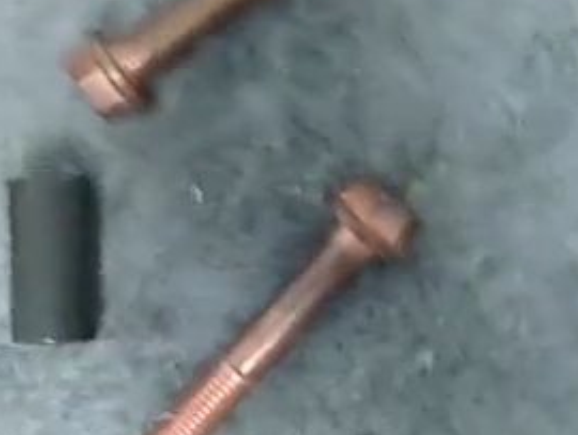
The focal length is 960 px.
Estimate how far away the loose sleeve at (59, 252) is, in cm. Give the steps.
Real size ≈ 1.8 cm
Endpoints: (9, 254), (99, 252)
Size in pixels = √((99 - 9)² + (254 - 252)²) = 90 px
Depth = focal length × real size / size in pixels = 960 × 1.8 / 90 = 19.2 cm
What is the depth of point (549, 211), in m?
0.186
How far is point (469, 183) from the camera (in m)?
0.190
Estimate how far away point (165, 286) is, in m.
0.205
